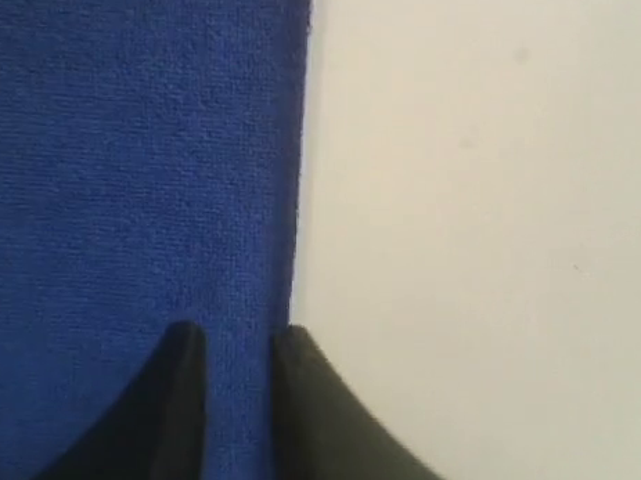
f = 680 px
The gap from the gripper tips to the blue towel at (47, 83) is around 79 millimetres.
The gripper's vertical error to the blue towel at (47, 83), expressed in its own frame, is 42 millimetres up.
